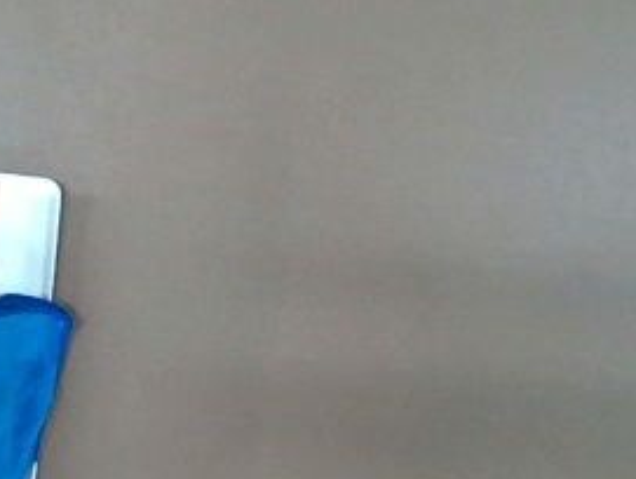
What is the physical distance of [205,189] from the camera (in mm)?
589

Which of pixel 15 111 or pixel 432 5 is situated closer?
pixel 15 111

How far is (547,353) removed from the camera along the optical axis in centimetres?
63.1

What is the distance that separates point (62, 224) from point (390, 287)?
0.720 ft

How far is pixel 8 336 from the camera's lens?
498 millimetres

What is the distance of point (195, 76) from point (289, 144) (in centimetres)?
7.5

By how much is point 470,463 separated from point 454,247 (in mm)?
146

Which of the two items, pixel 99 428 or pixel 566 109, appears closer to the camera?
pixel 99 428

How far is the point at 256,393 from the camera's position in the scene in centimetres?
60.1

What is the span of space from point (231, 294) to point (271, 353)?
4.7 cm

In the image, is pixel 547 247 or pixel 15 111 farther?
pixel 547 247

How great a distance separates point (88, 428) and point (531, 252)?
316 mm

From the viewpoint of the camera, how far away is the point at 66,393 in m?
0.582

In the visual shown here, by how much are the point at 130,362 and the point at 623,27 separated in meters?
0.390

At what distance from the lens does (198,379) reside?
59.5cm

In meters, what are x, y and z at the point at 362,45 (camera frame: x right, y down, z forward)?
(0.027, -0.125, 0.601)

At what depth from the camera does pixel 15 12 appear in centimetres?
56.4

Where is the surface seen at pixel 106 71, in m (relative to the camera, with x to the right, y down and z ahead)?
(-0.136, -0.108, 0.575)

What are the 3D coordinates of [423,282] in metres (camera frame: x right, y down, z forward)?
(0.067, 0.029, 0.615)

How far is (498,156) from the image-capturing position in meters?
0.619

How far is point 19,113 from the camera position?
0.568m
